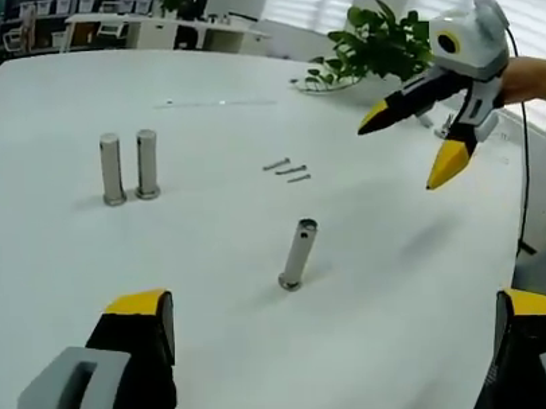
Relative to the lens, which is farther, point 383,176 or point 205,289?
point 383,176

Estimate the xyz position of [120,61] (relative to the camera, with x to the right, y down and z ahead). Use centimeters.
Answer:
(-47.0, -38.9, 67.3)

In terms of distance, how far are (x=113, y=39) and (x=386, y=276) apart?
15.328ft

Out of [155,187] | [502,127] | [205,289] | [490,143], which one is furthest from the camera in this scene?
[502,127]

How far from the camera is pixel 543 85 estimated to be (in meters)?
0.18

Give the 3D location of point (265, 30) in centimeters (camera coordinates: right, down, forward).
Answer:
(-20.8, -249.6, 360.6)

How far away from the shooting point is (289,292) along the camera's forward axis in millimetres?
218

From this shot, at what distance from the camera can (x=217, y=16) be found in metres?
3.24

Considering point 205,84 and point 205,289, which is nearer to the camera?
point 205,289

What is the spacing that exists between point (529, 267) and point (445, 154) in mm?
248

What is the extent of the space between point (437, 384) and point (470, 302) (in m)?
0.11

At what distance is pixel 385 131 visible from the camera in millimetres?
652

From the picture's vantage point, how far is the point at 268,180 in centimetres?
34.4

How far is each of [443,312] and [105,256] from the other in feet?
0.97

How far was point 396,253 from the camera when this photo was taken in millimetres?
278

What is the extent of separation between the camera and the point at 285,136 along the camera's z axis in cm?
46.9

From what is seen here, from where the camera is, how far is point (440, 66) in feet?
0.81

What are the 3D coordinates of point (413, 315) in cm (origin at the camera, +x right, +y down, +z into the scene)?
(11.6, 10.0, 21.3)

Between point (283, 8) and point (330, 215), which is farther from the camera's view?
point (283, 8)

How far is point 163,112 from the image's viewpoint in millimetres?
442

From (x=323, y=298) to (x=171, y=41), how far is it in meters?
2.96

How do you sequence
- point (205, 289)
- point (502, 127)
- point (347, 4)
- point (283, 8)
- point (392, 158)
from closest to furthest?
point (205, 289) → point (392, 158) → point (502, 127) → point (347, 4) → point (283, 8)

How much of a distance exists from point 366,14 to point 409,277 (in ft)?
2.74
